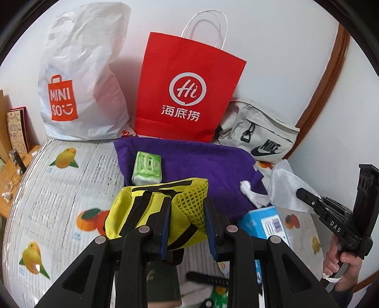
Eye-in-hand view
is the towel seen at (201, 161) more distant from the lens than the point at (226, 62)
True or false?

True.

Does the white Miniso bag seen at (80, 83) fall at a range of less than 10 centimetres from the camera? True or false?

False.

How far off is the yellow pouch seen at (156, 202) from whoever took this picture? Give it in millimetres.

About 115 millimetres.

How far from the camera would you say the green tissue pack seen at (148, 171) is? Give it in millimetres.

About 273 millimetres.

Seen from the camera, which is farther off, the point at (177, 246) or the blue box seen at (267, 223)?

The blue box seen at (267, 223).

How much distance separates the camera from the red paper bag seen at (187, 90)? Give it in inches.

About 12 inches.

